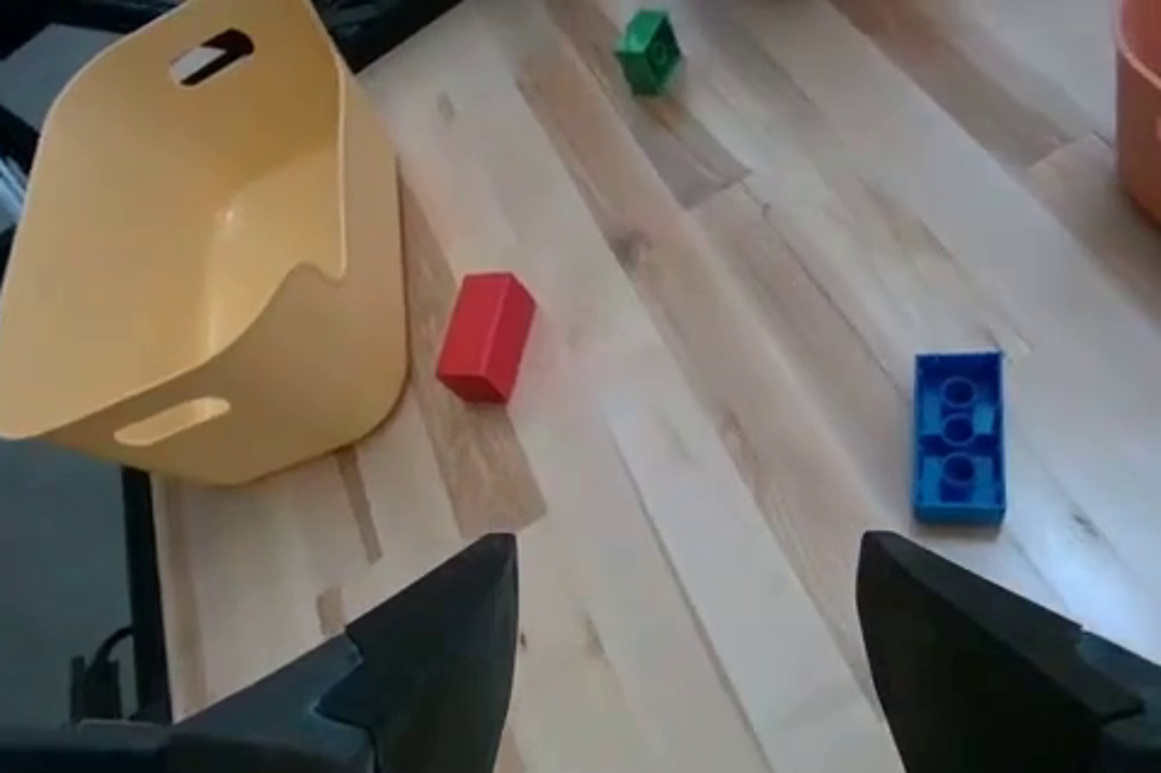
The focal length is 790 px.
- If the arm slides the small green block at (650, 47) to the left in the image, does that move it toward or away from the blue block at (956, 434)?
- away from
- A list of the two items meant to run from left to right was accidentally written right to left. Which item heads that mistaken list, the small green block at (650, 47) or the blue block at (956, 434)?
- the blue block
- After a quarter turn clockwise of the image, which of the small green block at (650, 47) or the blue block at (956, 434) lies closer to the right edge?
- the small green block
